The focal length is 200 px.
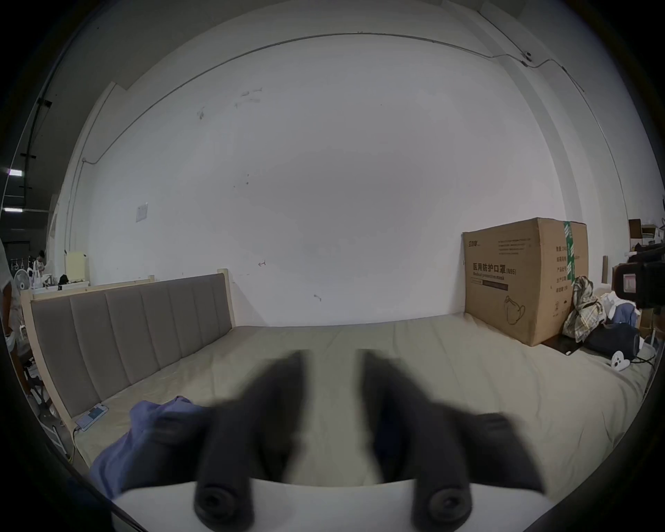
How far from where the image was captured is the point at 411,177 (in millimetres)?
1055

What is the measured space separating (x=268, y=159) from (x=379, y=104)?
34.19 inches

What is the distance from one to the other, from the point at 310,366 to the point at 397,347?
14.08 inches

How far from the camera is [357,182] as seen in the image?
1089 millimetres

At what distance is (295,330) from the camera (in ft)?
3.49

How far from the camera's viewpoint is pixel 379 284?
1.10 m

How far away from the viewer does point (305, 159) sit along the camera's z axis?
3.645 ft

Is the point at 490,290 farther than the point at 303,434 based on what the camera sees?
Yes

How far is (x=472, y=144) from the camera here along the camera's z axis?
0.98m

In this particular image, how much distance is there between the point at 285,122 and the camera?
111.1 centimetres

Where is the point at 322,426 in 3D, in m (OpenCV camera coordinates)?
(-0.023, 0.367, 0.355)

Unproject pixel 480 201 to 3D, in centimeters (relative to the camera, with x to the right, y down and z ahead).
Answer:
(96.9, -43.3, 101.1)

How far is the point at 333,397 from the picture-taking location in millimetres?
466

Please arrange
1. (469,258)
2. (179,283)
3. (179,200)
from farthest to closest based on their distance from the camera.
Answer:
1. (179,200)
2. (469,258)
3. (179,283)

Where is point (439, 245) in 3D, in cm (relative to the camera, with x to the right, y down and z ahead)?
(63.4, -12.8, 106.2)

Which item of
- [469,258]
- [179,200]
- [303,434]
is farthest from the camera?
[179,200]

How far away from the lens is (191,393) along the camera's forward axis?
426mm

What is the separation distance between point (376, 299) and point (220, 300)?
0.93 metres

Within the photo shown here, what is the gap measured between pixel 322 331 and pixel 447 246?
884 millimetres

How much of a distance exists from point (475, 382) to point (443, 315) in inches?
27.46

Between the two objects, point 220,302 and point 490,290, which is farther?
point 220,302

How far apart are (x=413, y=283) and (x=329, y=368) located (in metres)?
0.71

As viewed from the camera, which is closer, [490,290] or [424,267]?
[490,290]
